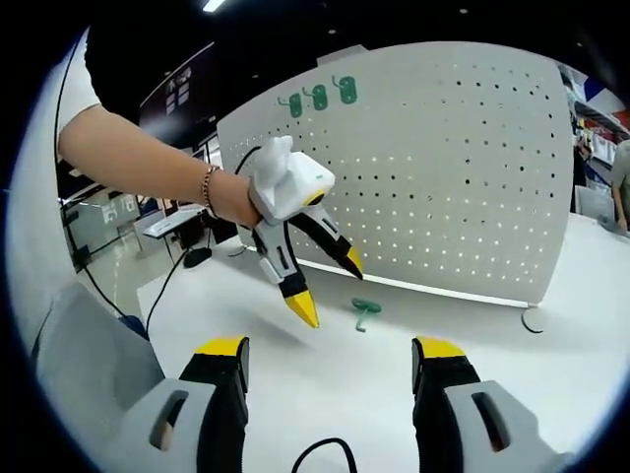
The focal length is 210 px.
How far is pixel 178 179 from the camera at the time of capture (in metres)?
0.197

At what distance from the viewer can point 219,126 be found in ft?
1.445

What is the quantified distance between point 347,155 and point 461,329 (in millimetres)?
297

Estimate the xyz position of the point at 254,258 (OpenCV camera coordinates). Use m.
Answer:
(-0.186, 0.041, 0.513)

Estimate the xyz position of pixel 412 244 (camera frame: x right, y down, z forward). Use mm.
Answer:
(128, 3, 292)

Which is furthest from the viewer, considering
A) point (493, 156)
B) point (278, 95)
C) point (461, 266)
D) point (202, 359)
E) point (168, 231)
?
point (168, 231)

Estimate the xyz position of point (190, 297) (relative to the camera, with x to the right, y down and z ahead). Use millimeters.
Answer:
(-297, 119, 373)

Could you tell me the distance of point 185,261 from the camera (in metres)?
0.516

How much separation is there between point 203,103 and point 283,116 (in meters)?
0.472

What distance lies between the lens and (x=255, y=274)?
0.437 meters

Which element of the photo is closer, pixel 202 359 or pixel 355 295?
pixel 202 359

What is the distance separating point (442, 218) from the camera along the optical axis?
0.823 ft

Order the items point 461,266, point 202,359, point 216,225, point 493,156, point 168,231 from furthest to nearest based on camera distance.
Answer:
point 216,225
point 168,231
point 461,266
point 493,156
point 202,359

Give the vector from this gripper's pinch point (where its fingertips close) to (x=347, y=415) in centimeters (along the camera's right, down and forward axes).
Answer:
(0.9, 11.3, 2.3)

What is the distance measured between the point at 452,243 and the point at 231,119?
0.525 meters

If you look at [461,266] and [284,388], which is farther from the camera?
[461,266]

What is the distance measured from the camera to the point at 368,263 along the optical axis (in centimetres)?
35.4

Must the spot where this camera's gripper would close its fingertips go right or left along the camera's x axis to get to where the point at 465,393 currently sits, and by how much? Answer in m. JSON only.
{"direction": "right", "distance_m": 0.039}

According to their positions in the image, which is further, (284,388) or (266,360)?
(266,360)

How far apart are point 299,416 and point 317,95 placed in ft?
1.390

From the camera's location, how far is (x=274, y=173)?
0.178 metres

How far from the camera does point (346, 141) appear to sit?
0.930 feet

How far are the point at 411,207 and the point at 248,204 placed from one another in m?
0.213

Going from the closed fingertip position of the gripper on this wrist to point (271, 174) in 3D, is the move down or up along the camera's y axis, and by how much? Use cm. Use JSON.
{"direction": "up", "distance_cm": 11.7}

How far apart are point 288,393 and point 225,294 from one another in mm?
260

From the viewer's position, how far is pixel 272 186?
190 mm

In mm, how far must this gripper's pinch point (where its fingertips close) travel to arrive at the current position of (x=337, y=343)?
139
